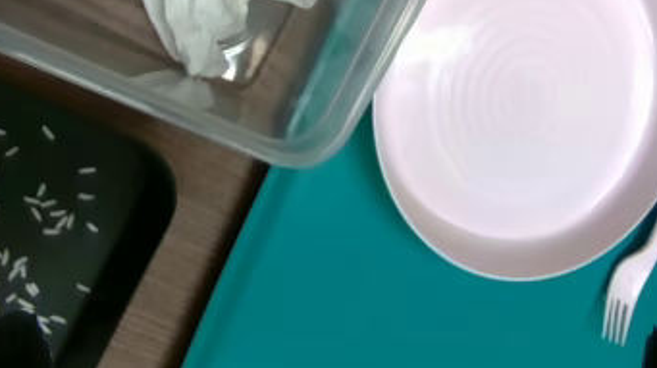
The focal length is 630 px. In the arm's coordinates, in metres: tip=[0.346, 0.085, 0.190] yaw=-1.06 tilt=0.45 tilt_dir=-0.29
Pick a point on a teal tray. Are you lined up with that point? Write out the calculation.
Teal tray: at (365, 355)
Spot straight below the gripper: (199, 135)
Error right in the picture ≈ 0.081 m
Error up in the picture ≈ -0.119 m
Picture right, in the arm's axes = (cos(yaw), sin(yaw)) = (cos(-1.06), sin(-1.06)) = (0.489, -0.872)
Picture up, in the arm's axes = (-sin(yaw), cos(yaw)) = (0.872, 0.489)
Move = error right × picture right + error up × picture up = 0.081 × (0.489, -0.872) + (-0.119) × (0.872, 0.489) = (-0.064, -0.129) m
Target = tip + move = (0.346, 0.085) + (-0.064, -0.129) = (0.282, -0.044) m
Distance to move = √((-0.064)² + (-0.129)²) = 0.144 m
Lined up (within 0.02 m)? 0.144 ≥ 0.02, so no
